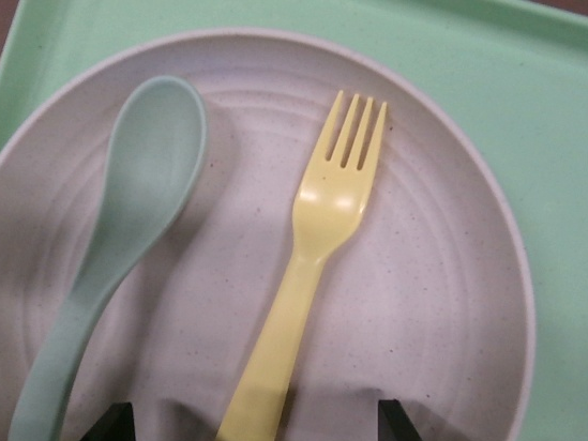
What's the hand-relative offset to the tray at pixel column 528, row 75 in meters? Right by 0.102 m, up by 0.129 m, forward by 0.004 m
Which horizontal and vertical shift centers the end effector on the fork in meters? Right by 0.029 m, up by 0.086 m
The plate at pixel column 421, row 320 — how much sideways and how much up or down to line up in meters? Right by 0.061 m, up by 0.038 m
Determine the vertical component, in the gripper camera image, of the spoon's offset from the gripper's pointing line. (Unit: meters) Up by 0.100 m
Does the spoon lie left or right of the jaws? Left
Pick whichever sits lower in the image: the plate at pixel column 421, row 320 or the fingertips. The fingertips
